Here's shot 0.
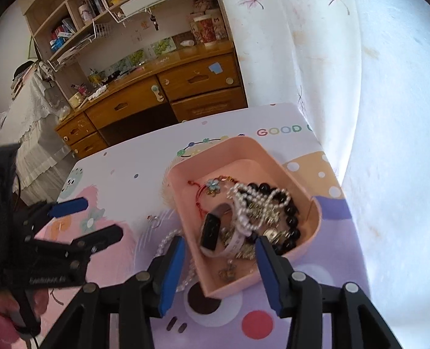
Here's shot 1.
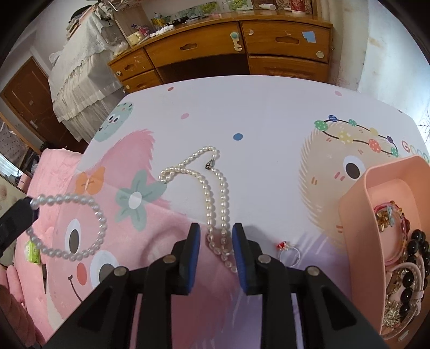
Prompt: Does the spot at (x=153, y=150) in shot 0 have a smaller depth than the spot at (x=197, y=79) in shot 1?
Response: No.

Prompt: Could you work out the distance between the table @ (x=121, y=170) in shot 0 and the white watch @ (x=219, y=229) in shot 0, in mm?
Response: Approximately 272 mm.

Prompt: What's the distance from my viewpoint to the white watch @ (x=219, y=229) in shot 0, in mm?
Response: Approximately 218 mm.

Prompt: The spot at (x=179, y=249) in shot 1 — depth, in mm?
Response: Approximately 87 mm.

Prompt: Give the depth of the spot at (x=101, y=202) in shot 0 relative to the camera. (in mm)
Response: Approximately 327 mm.

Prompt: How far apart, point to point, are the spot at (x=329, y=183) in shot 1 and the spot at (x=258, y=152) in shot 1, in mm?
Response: Approximately 76 mm.

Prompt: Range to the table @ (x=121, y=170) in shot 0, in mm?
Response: Approximately 374 mm.

